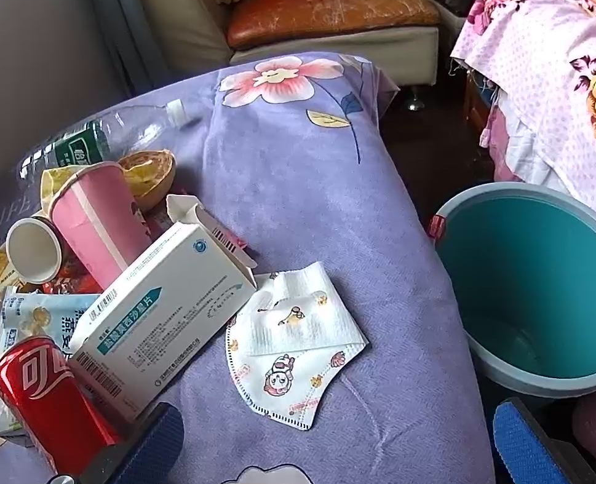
Query: Depth estimate for the whole teal bin seen at (x=542, y=284), please. (in centimetres)
Result: 41.0 cm.
Query: is the spot at (x=353, y=390) behind the spot at (x=470, y=120) depth-wise
Reply YES or NO.
Result: NO.
Query: Estimate the distance between the camera and the spot at (x=414, y=87). (in centimetres)
Result: 120.3 cm.
Query: When you look at this picture and think about how far things are from the camera, which would you say is nearer, the spot at (x=357, y=2) or the spot at (x=266, y=285)?
Result: The spot at (x=266, y=285).
